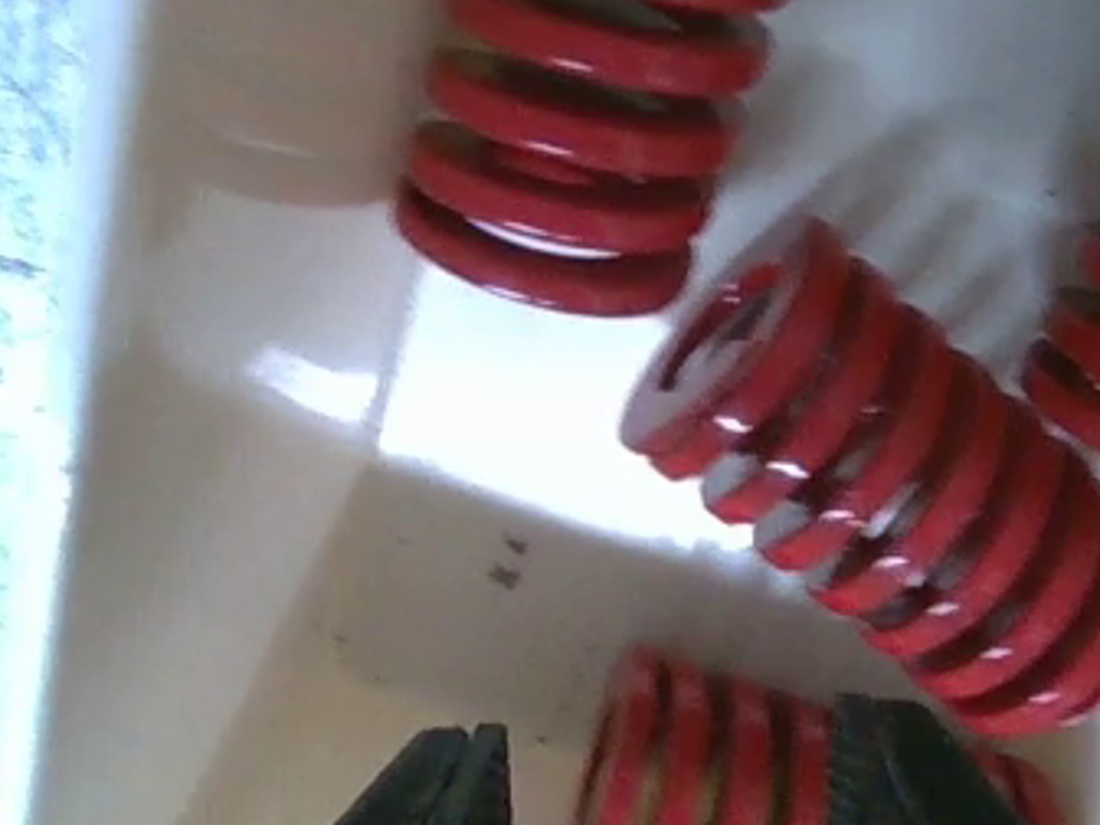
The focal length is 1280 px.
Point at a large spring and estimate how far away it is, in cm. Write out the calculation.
Position in the image: (928, 512)
Opposite edges: (816, 596), (997, 390)
Size in pixels = sqrt((997 - 816)**2 + (596 - 390)**2) = 274 px
True size ~ 2.6 cm
Distance = focal length * true size / size in pixels = 1280 * 2.6 / 274 = 12.1 cm
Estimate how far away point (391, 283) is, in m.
0.139
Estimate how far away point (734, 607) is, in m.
0.158
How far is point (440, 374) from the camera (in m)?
0.149
